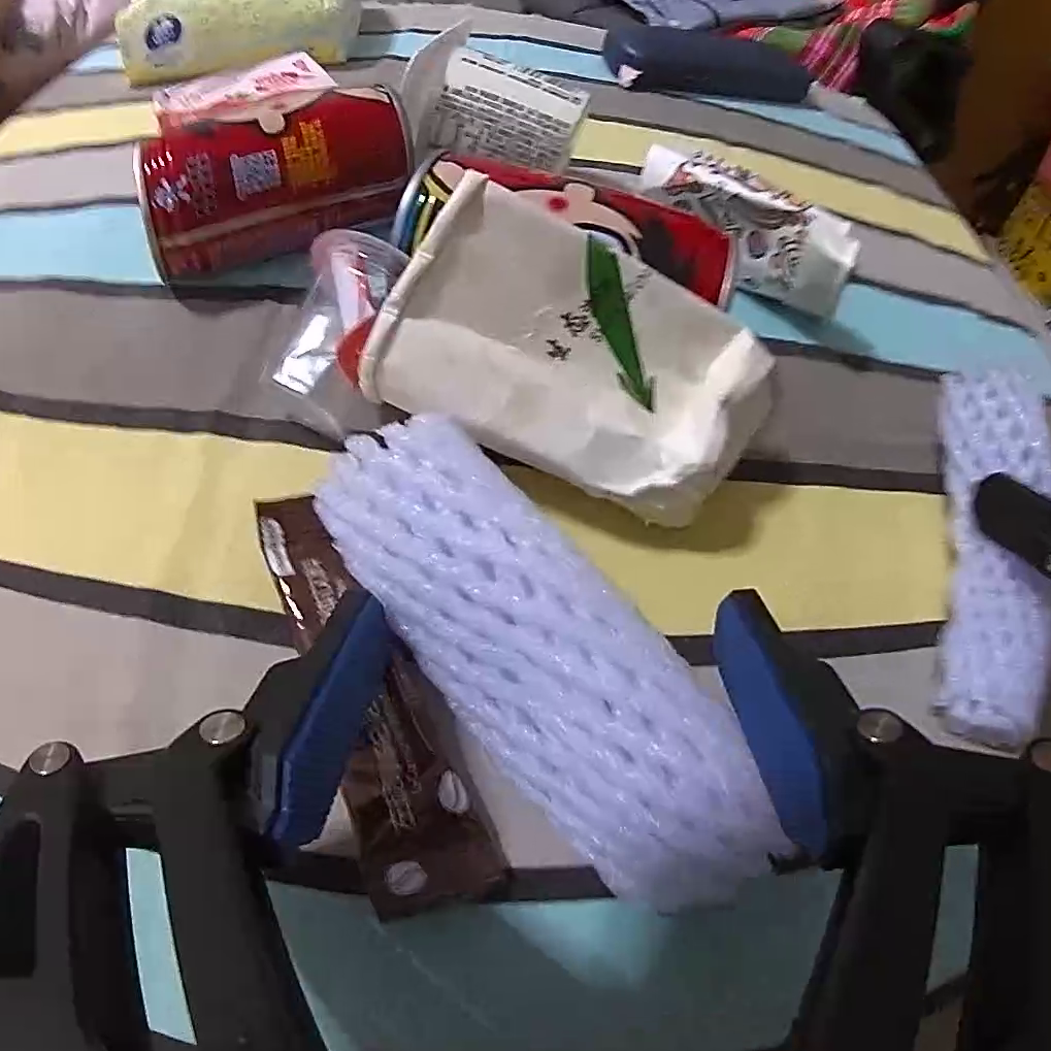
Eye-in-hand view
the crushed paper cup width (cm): 4.8
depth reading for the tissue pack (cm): 24.3
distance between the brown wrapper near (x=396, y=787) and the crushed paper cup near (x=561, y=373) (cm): 8.9
